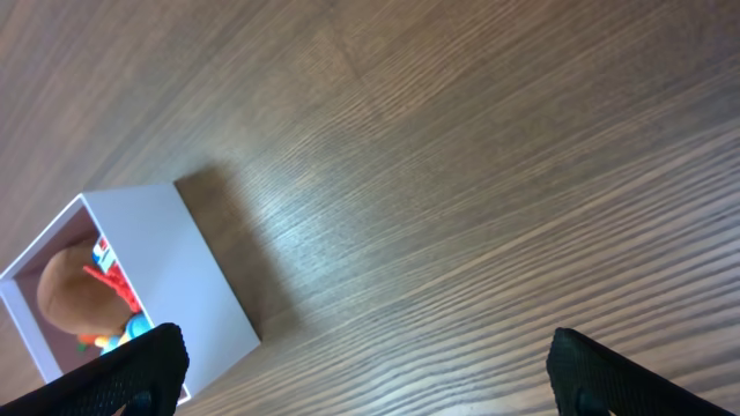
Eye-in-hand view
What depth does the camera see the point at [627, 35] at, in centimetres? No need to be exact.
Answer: About 23 centimetres from the camera.
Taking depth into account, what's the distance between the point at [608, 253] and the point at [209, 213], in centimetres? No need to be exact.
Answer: Best guess: 34 centimetres.
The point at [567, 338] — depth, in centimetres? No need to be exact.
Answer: Estimated at 9 centimetres.
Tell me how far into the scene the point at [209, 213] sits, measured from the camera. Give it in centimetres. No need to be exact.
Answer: The depth is 37 centimetres.
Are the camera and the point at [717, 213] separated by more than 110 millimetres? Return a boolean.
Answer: True
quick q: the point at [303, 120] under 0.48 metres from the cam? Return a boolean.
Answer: True
